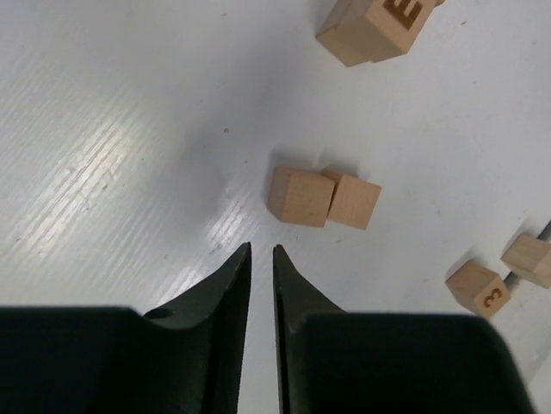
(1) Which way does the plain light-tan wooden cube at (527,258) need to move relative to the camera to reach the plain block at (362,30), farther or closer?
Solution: closer
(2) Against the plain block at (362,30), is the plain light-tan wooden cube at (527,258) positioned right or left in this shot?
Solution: right
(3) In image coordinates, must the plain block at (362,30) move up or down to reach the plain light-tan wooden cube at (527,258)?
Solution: down
